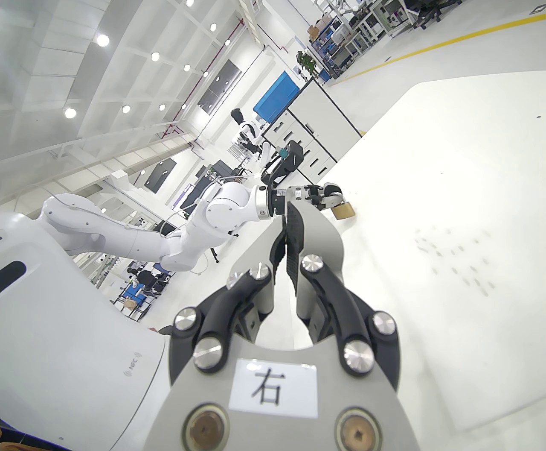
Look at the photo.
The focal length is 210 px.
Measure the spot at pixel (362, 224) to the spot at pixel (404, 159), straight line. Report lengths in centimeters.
15.5 cm

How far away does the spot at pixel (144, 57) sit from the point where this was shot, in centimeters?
332.4 cm

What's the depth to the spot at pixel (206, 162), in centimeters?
553.4 cm

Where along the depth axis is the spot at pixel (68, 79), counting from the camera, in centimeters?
248.8 cm

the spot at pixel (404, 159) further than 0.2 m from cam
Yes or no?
yes

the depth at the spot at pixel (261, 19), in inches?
195.4 in

